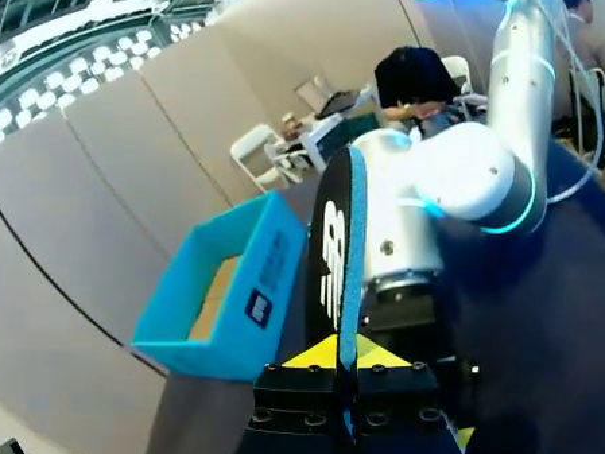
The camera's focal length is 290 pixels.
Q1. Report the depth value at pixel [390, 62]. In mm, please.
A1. 1184

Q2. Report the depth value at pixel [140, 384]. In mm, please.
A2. 1240

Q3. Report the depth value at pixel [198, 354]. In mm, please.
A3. 405

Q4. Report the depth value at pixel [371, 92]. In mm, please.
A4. 1770

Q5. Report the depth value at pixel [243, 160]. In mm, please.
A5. 2433

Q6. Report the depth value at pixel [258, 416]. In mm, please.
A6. 70

